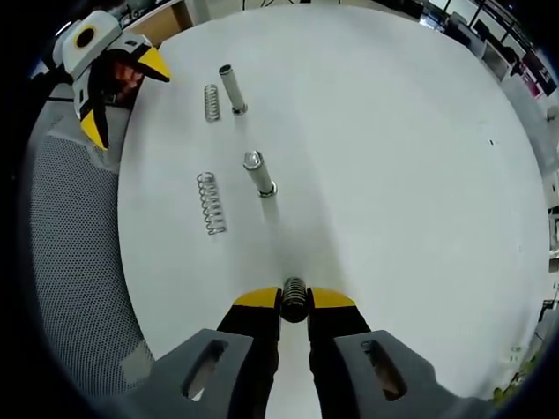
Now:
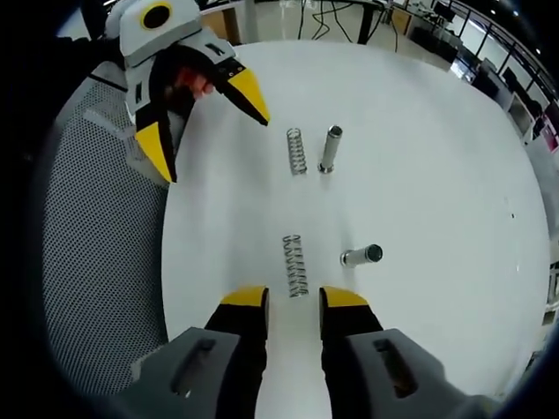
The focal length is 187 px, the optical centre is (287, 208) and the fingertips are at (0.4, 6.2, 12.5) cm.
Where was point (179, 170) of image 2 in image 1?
[126, 150]
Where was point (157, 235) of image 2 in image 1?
[114, 217]
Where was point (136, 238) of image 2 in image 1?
[100, 228]
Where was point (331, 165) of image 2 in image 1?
[243, 105]
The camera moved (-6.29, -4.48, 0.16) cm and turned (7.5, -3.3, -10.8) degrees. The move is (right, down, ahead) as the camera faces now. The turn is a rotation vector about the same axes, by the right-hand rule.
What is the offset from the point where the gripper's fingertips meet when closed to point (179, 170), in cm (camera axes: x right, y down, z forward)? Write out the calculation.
Match in image 1: (126, 150)
Lens distortion: too large to triangulate
Depth ≈ 19.4 cm
Right of the camera ≈ -12.9 cm
Down from the camera ≈ -4.5 cm
Offset = (right, down, depth) - fingertips = (-12.9, -4.5, 19.4) - (0.4, 6.2, 12.5) = (-13.3, -10.7, 6.9) cm
Would closing now pinch that exact spot? no
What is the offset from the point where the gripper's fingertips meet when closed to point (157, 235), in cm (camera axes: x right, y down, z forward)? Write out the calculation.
Match in image 1: (114, 217)
Lens distortion: too large to triangulate
Depth ≈ 18.6 cm
Right of the camera ≈ -15.8 cm
Down from the camera ≈ 3.3 cm
Offset = (right, down, depth) - fingertips = (-15.8, 3.3, 18.6) - (0.4, 6.2, 12.5) = (-16.2, -2.9, 6.1) cm
Would closing now pinch that exact spot? no
